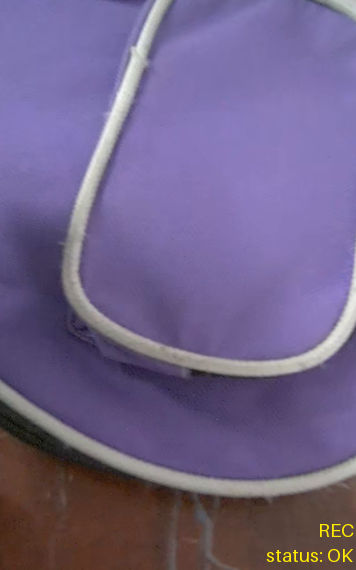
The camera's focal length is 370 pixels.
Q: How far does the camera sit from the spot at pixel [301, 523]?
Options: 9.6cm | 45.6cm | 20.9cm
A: 9.6cm
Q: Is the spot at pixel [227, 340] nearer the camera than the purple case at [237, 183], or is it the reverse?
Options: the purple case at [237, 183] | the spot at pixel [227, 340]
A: the spot at pixel [227, 340]
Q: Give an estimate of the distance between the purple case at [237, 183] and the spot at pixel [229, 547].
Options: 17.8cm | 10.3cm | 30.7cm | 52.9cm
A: 10.3cm
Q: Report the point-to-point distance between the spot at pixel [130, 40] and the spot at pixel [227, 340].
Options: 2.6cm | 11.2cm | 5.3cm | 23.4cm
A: 11.2cm
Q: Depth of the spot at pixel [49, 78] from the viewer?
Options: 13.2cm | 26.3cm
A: 13.2cm
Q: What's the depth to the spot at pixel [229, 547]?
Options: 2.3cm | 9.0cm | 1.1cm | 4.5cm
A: 9.0cm
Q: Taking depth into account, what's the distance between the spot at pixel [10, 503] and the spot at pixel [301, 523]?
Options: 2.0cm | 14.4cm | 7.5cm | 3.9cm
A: 7.5cm
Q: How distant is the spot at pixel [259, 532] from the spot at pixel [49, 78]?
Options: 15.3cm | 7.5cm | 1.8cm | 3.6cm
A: 15.3cm
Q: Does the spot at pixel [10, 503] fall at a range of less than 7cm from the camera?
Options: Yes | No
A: No
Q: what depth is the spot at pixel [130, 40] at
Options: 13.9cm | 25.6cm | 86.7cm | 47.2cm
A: 13.9cm
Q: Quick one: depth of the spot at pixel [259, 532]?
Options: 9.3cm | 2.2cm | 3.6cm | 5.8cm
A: 9.3cm
